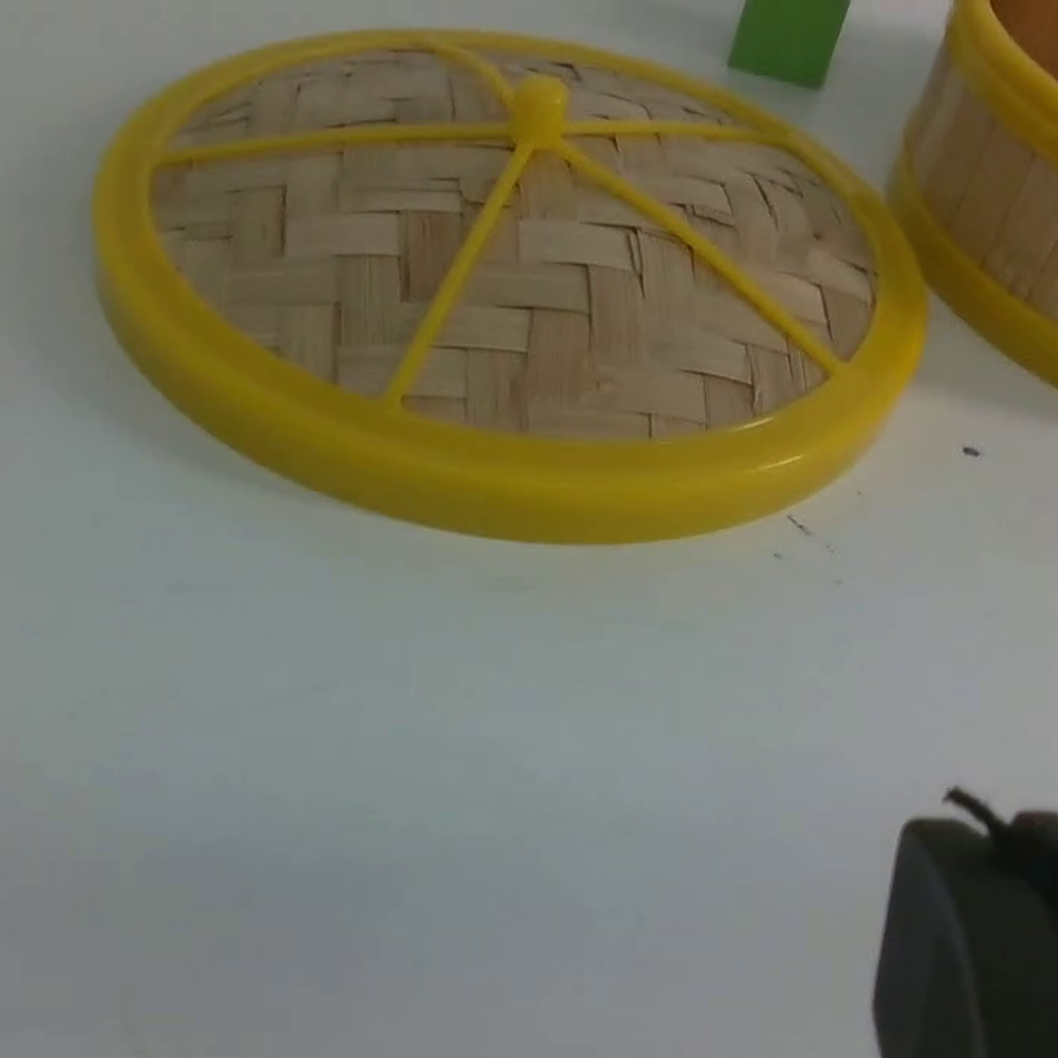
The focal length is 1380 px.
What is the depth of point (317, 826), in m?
0.26
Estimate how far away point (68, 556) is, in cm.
30.0
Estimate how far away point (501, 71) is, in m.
0.41
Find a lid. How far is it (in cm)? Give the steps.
Position in the image: (502, 278)
Opposite edges: (99, 227), (919, 344)
Span in the image = √((919 - 99)² + (344 - 227)²) = 828 px
Physical span ≈ 21.5 cm
Distance = focal length · physical span / span in the image = 1380 · 21.5 / 828 = 35.8 cm
